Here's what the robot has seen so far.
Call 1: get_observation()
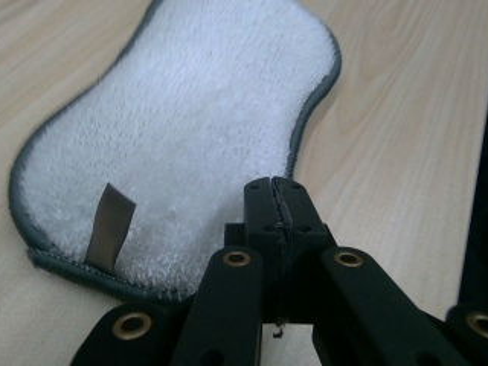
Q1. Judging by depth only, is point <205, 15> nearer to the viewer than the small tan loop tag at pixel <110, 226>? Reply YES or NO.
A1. NO

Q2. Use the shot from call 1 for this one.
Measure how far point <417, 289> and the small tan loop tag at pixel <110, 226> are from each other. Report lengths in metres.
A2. 0.117 m or so.

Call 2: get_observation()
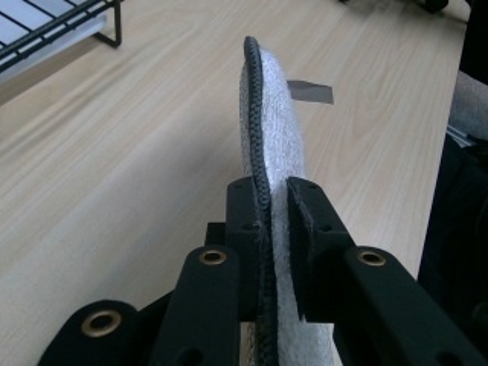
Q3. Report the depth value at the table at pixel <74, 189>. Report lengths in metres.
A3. Around 0.178 m.

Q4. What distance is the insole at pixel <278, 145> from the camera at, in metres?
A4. About 0.122 m from the camera.

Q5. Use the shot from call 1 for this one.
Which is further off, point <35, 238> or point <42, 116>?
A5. Point <42, 116>, by depth.

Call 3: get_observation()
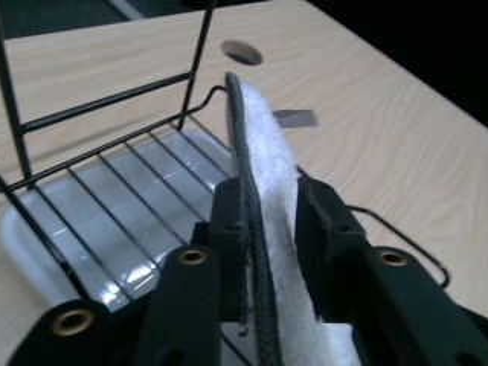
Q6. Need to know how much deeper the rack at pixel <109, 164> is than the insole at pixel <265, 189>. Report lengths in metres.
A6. Around 0.089 m deeper.

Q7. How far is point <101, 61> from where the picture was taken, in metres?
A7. 0.281 m from the camera.

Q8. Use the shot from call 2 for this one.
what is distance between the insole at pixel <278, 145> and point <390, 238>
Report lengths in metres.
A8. About 0.135 m, straight-line.

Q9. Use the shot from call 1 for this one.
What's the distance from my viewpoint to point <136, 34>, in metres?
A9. Close to 0.166 m.

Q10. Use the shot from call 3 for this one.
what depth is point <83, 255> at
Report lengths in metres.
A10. It's roughly 0.171 m from the lens.

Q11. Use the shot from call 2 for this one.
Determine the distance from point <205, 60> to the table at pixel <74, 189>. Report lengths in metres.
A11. Around 0.142 m, point to point.

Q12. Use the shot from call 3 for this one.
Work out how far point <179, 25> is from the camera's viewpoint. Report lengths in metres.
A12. Estimated at 0.361 m.

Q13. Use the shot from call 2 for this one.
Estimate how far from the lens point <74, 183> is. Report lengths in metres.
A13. Looks like 0.179 m.

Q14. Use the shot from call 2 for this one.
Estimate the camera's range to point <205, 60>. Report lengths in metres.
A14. It's roughly 0.258 m from the lens.

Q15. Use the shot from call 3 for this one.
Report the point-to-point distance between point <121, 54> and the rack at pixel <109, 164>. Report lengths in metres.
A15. It comes to 0.150 m.

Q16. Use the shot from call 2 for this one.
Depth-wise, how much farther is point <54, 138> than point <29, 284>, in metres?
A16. I'd say 0.041 m.

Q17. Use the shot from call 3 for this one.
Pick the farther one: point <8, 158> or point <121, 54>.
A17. That would be point <121, 54>.

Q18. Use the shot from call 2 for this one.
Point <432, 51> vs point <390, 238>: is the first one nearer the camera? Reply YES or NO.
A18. NO

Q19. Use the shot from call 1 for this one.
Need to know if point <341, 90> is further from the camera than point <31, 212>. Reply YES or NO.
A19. YES

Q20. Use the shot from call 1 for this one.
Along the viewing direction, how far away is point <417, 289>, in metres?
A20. 0.131 m from the camera.

